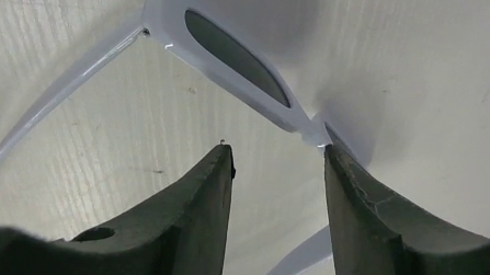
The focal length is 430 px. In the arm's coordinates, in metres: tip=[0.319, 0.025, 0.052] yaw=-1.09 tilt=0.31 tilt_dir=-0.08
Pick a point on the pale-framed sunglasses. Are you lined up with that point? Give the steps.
Pale-framed sunglasses: at (235, 65)
Going straight down, the gripper lands at: (261, 83)
Error right in the image ~ -0.012 m
Error up in the image ~ 0.028 m
Image right, in the arm's axes = (cos(yaw), sin(yaw)) = (cos(-1.09), sin(-1.09)) = (0.462, -0.887)
Image up, in the arm's axes = (-sin(yaw), cos(yaw)) = (0.887, 0.462)
Move = error right * image right + error up * image up = -0.012 * (0.462, -0.887) + 0.028 * (0.887, 0.462) = (0.019, 0.024) m
New position = tip + move = (0.319, 0.025) + (0.019, 0.024) = (0.338, 0.049) m
Distance to move = sqrt(0.019**2 + 0.024**2) = 0.031 m
Lined up (within 0.02 m)? 0.031 >= 0.02, so no
